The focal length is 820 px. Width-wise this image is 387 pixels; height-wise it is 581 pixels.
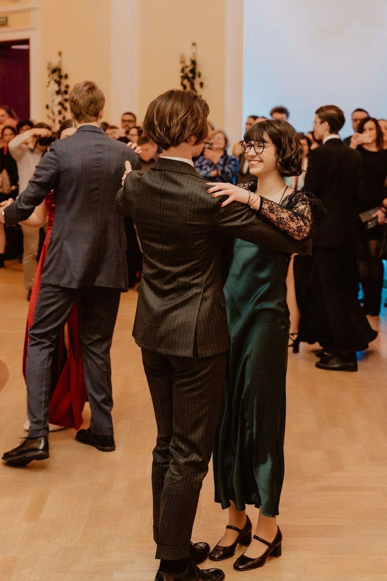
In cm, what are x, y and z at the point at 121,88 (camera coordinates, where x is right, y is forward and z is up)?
(-95, 1076, 266)

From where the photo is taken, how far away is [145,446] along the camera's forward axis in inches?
152

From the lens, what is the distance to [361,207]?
632cm

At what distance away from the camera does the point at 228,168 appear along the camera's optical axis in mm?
7670

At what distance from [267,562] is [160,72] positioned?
874 centimetres

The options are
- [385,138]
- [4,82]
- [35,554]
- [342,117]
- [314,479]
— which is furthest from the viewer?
[4,82]

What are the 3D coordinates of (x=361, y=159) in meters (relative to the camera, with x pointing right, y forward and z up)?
(1.08, 5.22, 0.83)

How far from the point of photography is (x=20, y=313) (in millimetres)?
6788

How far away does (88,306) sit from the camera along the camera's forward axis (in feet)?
12.3

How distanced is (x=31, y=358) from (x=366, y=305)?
13.5 ft

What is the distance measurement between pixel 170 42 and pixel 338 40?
222 cm

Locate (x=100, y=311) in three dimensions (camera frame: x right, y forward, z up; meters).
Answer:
(-0.43, 3.76, -0.10)

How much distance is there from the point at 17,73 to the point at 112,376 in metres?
8.72

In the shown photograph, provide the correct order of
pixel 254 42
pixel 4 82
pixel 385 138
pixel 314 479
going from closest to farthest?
1. pixel 314 479
2. pixel 385 138
3. pixel 254 42
4. pixel 4 82

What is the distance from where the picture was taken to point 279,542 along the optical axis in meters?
2.81

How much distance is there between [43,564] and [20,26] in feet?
34.7

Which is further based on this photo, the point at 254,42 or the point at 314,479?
the point at 254,42

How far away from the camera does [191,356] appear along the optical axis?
2.32 metres

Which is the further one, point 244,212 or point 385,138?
point 385,138

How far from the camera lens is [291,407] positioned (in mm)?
4458

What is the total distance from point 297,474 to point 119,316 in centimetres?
341

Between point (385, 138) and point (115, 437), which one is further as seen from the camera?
point (385, 138)

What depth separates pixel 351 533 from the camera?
118 inches
